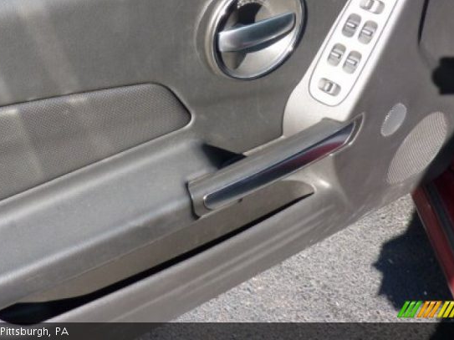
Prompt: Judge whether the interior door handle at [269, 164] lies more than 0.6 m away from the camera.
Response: yes

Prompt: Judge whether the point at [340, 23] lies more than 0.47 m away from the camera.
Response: yes

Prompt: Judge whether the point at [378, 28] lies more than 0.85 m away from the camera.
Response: yes

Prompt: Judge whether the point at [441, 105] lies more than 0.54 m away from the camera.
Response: yes

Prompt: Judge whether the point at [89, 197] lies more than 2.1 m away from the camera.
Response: no

